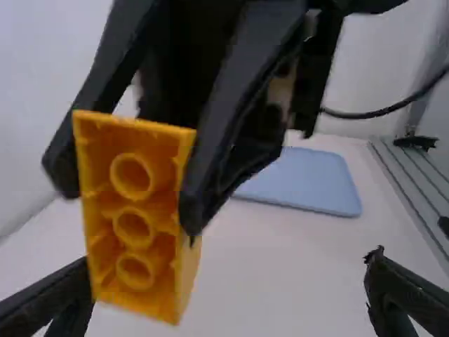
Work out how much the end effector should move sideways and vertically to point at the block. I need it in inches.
1.2 left; 0.8 up
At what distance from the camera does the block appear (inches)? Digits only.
3.4
